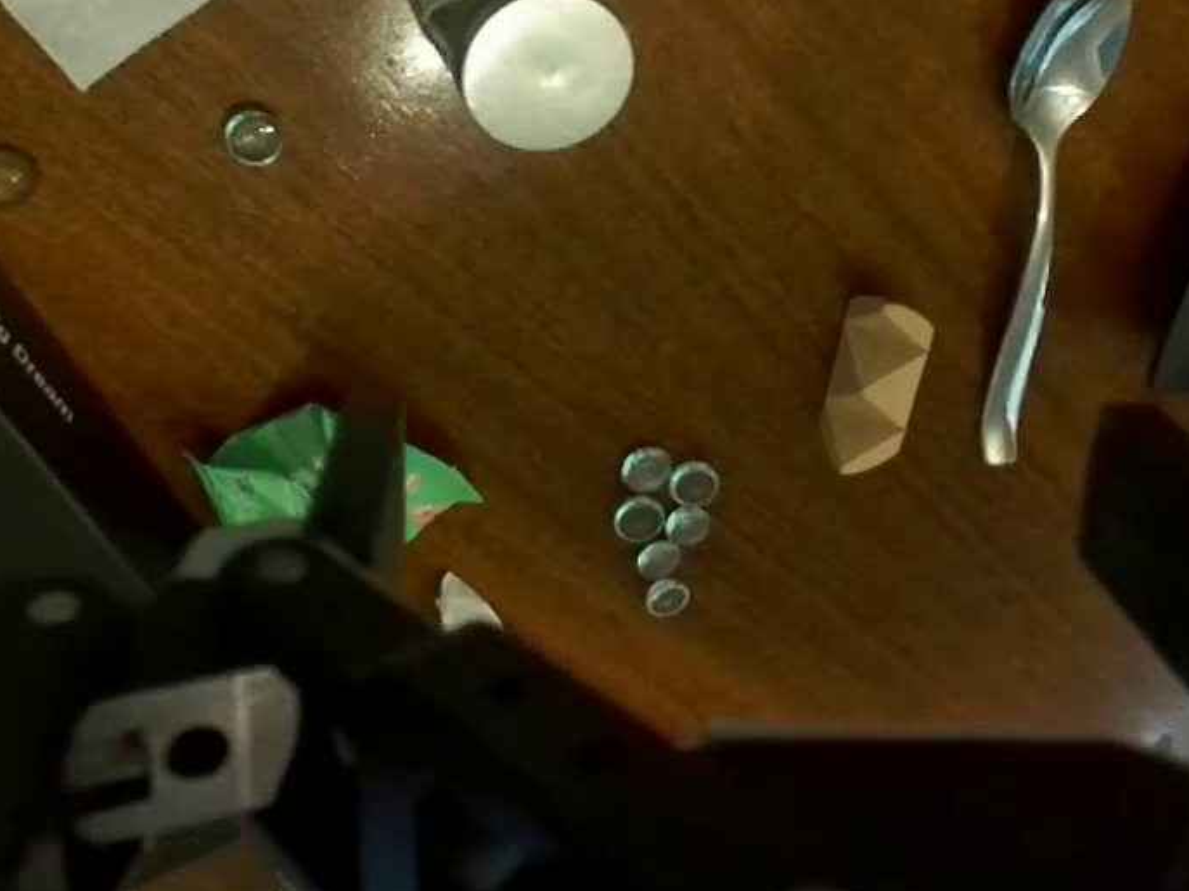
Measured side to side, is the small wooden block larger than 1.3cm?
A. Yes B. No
A
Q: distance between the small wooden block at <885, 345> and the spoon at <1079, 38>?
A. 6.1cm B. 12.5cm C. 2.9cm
B
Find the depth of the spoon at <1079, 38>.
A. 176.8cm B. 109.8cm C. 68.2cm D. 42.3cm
D
